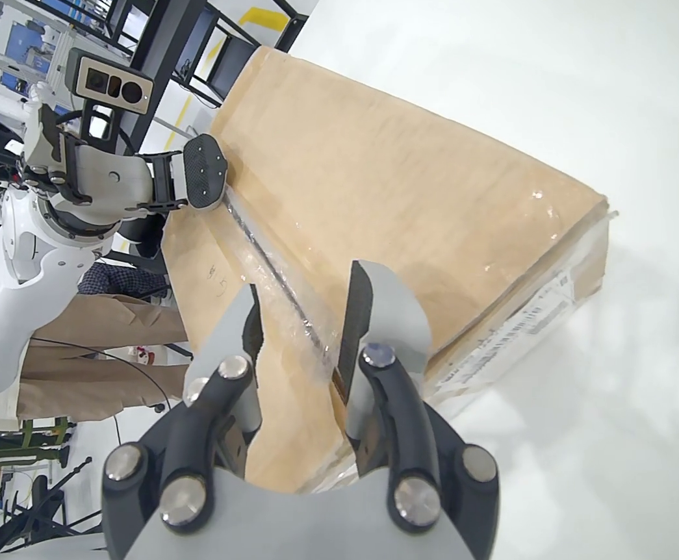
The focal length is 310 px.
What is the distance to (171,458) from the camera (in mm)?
60

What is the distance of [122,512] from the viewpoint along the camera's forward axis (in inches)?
2.17

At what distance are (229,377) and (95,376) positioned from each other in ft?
2.914

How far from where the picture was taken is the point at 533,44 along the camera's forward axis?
0.284 m

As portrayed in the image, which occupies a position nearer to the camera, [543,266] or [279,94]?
[543,266]

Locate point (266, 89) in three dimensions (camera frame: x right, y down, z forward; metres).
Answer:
(-0.065, -0.167, 0.265)

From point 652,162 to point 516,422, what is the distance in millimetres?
215

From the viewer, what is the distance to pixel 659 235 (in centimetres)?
21.0

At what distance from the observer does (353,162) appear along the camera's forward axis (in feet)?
0.609

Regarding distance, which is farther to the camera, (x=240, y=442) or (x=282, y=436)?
(x=282, y=436)

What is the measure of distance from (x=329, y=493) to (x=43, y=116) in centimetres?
24.5

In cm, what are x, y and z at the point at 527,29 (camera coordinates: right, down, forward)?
(18.4, -24.2, 29.0)

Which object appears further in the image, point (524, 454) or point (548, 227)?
point (524, 454)

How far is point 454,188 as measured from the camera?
0.471 feet

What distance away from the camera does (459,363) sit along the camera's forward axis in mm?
148

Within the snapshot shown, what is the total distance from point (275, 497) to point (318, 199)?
16.7 cm

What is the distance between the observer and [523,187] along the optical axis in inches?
4.93

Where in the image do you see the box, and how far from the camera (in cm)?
(397, 202), 16.2 cm
